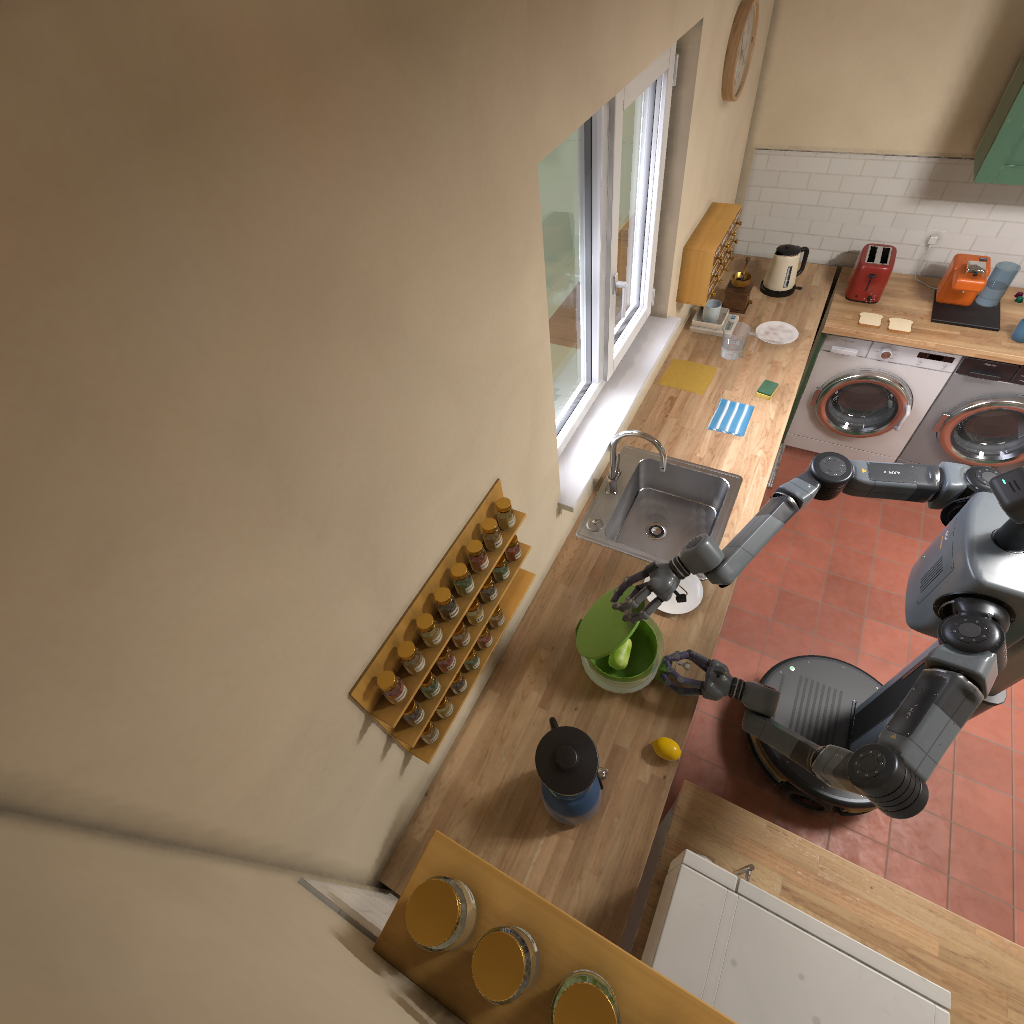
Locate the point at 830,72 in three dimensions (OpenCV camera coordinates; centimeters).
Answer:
(147.0, -202.9, 244.3)

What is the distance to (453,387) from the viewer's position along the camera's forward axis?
1017 millimetres

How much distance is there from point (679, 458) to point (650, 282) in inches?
29.48

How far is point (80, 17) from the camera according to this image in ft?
1.317

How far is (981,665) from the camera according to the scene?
106.1cm

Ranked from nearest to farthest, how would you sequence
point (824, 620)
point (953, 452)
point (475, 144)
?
point (475, 144), point (824, 620), point (953, 452)

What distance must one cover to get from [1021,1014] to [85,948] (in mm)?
1768

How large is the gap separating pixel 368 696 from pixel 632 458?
1.557 m

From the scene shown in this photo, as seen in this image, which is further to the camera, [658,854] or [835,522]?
[835,522]

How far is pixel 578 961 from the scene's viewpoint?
0.814m

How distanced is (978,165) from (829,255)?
0.750 metres

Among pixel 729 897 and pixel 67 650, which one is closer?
pixel 67 650

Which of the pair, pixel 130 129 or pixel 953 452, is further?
pixel 953 452

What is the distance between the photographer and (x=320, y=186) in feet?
2.059

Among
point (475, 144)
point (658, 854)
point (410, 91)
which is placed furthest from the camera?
point (658, 854)

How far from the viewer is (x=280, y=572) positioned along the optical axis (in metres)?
0.764

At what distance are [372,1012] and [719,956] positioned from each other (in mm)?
765

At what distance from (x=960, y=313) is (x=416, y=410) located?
9.776 ft

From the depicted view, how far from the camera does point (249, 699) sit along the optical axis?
78.8cm

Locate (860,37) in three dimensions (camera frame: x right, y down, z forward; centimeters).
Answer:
(152.7, -207.9, 231.9)

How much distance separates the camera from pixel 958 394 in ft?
8.785

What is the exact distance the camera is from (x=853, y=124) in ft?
8.320

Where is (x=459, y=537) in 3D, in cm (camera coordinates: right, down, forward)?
(-12.1, 5.9, 122.1)
